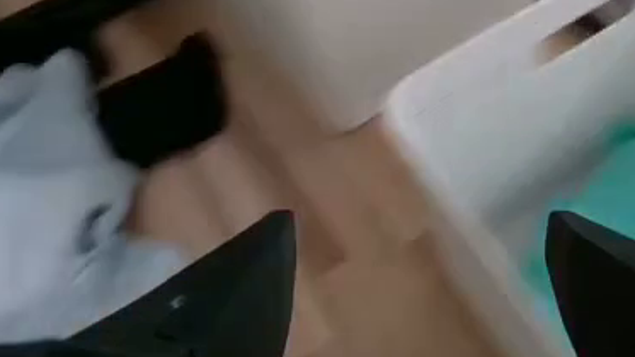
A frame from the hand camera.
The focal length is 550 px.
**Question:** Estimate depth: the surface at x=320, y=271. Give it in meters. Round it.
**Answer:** ~0.48 meters

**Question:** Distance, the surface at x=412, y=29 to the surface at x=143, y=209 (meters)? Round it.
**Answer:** ~0.31 meters

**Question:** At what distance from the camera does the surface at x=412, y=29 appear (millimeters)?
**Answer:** ~459 millimeters

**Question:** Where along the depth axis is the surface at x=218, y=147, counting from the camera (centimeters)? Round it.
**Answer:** ~57 centimeters

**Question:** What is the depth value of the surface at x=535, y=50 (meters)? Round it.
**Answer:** ~0.29 meters

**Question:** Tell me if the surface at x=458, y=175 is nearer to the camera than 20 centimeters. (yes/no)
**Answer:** No

